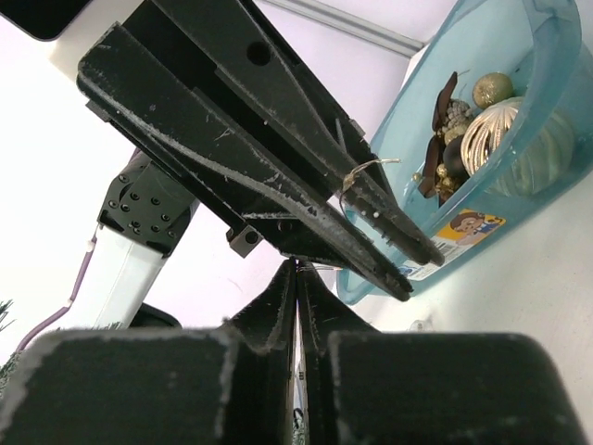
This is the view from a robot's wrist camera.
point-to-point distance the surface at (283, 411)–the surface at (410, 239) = 2 in
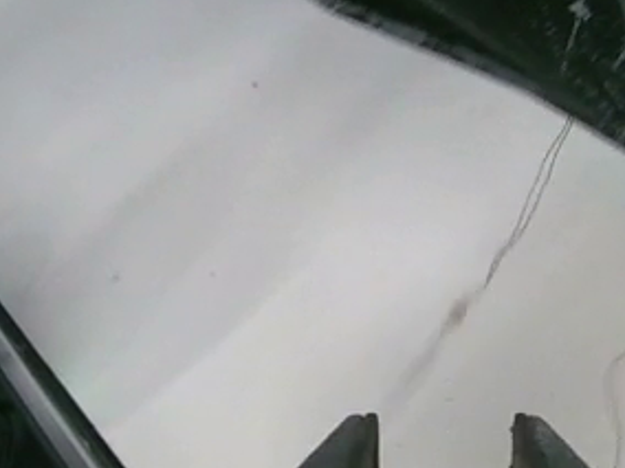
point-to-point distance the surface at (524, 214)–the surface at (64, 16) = 12 in
